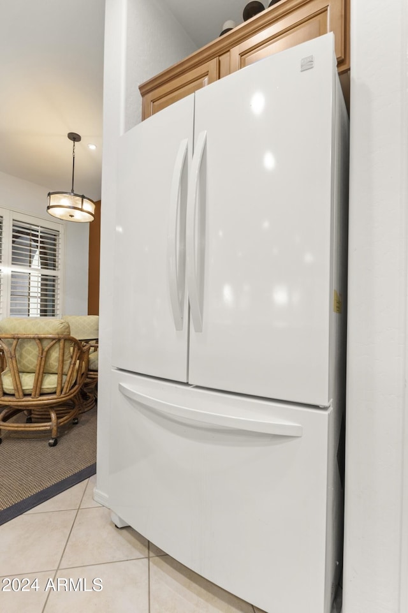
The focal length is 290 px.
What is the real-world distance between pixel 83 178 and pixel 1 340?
3.13m

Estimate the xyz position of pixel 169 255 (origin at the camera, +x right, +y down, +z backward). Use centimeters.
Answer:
(-12, -18, -101)

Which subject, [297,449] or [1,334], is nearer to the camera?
[297,449]

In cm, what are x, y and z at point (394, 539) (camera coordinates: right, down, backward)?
(52, 63, -80)

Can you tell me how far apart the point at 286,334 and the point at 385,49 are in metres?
0.86

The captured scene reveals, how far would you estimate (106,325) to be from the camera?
1530 mm

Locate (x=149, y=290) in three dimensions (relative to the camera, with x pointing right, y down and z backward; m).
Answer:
(-0.21, -0.06, -1.12)

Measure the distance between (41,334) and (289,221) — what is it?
2.10 metres

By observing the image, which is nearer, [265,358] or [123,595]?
[265,358]

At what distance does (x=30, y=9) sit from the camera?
1.93m

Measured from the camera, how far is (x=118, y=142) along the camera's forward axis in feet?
4.34

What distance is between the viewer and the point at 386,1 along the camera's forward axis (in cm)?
84

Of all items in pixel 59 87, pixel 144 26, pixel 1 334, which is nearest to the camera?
pixel 144 26

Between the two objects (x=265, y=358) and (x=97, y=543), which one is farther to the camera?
(x=97, y=543)

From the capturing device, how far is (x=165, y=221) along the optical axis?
108 centimetres

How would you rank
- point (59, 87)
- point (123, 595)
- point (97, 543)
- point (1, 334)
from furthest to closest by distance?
point (59, 87)
point (1, 334)
point (97, 543)
point (123, 595)

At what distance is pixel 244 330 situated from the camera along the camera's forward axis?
886 millimetres

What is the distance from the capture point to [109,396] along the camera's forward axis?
1.51 metres

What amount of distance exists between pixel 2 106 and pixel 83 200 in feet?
3.60

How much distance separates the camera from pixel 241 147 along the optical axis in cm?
91

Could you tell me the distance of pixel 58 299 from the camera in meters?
4.99

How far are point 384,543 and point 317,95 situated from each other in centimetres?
124

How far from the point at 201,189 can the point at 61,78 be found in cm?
254
